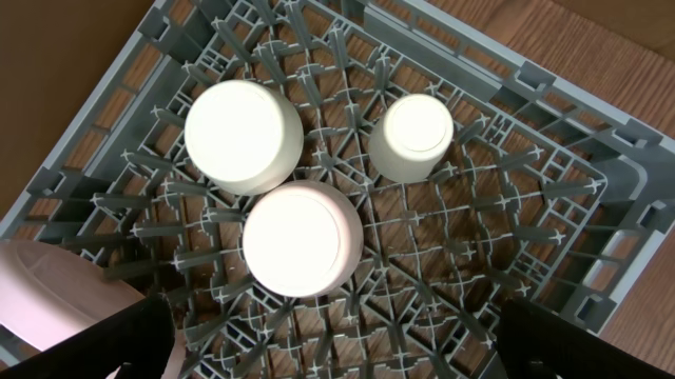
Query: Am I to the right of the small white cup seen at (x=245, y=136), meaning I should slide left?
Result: yes
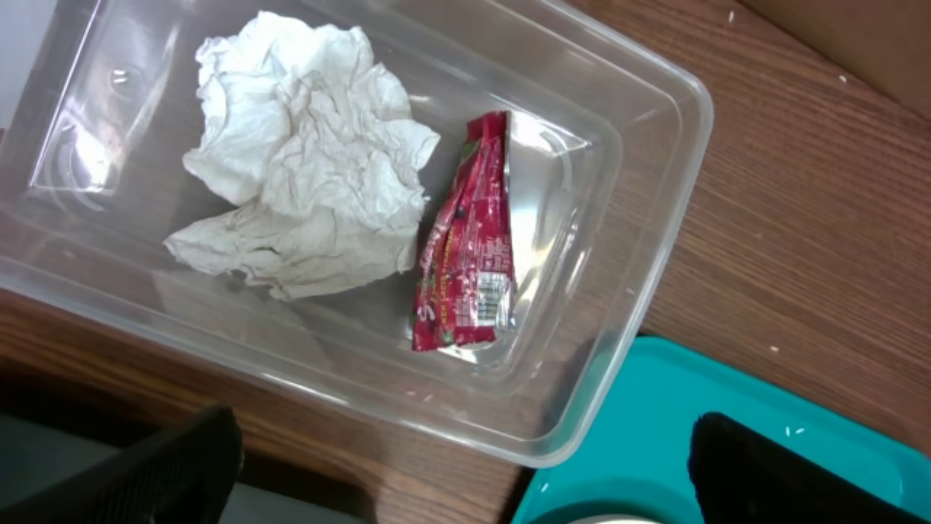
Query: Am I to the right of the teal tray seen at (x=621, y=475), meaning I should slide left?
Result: no
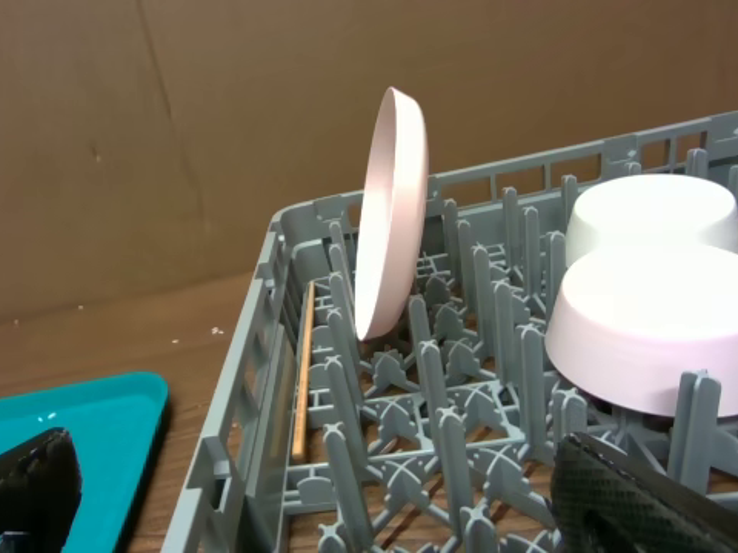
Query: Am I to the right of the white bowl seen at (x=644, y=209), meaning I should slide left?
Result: no
